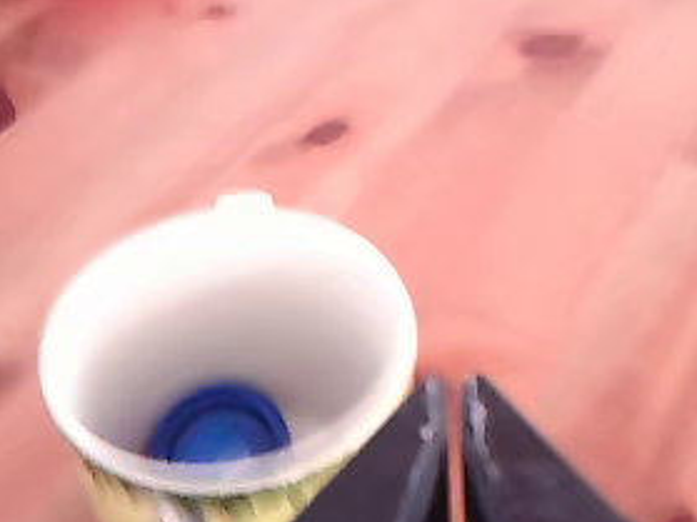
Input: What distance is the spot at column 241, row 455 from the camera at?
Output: The depth is 28.3 cm.
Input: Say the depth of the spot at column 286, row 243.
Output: Around 28.1 cm.
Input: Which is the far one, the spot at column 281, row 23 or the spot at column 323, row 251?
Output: The more distant is the spot at column 281, row 23.
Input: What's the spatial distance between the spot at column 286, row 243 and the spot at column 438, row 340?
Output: roughly 8.7 cm
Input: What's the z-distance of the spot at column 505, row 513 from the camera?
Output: Depth: 9.6 cm.
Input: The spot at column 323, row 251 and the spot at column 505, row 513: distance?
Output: Close to 18.5 cm.
